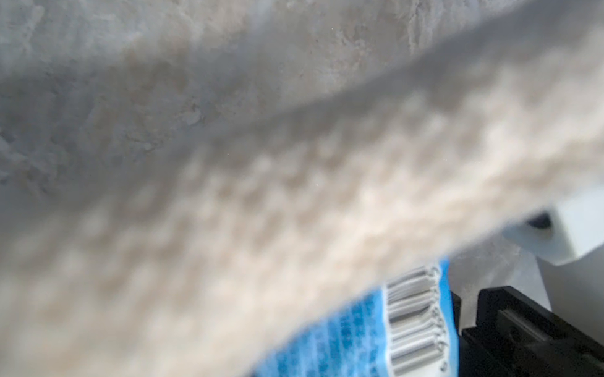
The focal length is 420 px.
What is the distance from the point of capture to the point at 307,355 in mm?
103

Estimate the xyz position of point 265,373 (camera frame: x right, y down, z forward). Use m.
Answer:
(-0.009, 0.041, 0.099)

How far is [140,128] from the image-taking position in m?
0.12

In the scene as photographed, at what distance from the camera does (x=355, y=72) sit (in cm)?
17.9

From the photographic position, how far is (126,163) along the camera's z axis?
4.87 inches

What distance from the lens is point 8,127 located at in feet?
0.34

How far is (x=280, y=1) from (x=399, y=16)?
6.6 cm

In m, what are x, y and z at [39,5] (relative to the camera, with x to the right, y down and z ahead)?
(-0.073, -0.047, 0.106)

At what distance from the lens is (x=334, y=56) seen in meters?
0.17

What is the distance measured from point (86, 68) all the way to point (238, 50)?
0.05 metres

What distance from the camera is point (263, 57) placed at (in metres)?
0.15

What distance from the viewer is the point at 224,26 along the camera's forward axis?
0.14m

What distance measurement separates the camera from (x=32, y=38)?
0.346 feet

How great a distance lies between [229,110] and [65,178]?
0.06 metres

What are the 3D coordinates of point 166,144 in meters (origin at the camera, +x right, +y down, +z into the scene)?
(-0.045, -0.013, 0.131)
